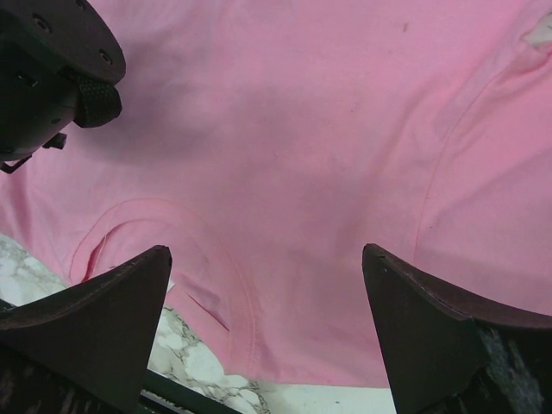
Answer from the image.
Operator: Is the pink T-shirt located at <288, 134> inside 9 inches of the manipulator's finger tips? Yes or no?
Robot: Yes.
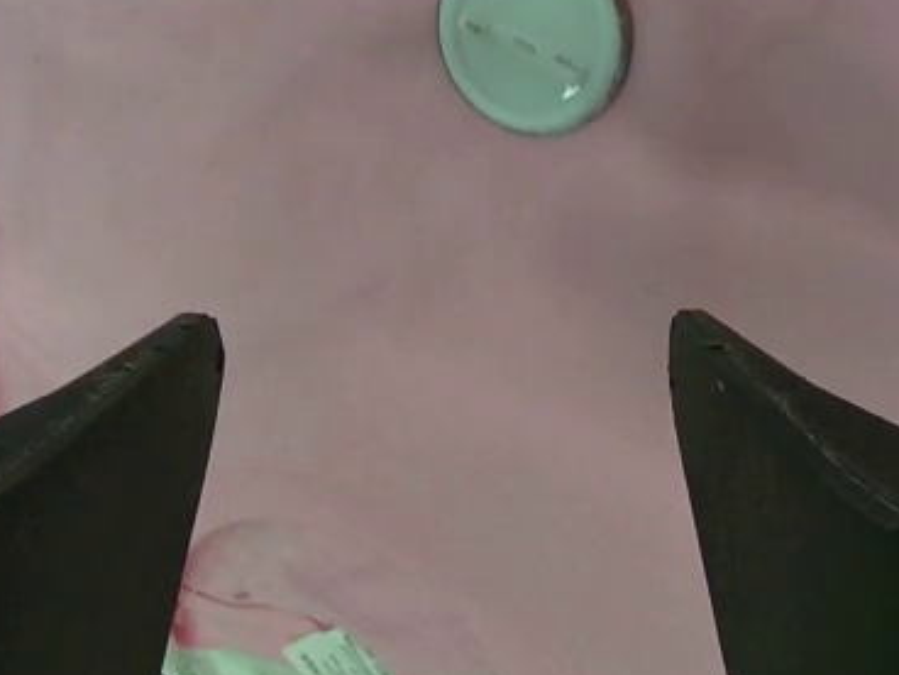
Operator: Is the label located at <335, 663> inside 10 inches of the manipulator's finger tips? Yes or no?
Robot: Yes.
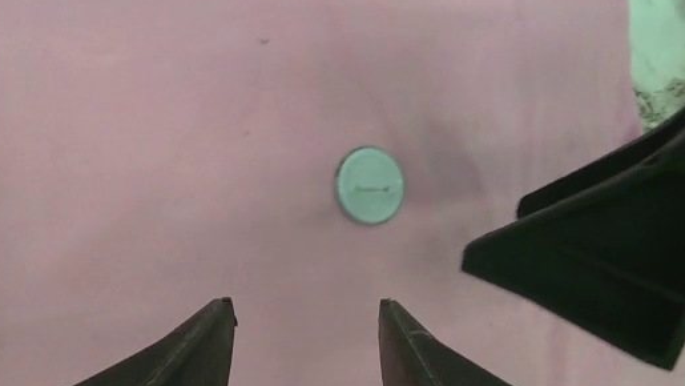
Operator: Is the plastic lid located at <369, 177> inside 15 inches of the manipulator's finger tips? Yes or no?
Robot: Yes.
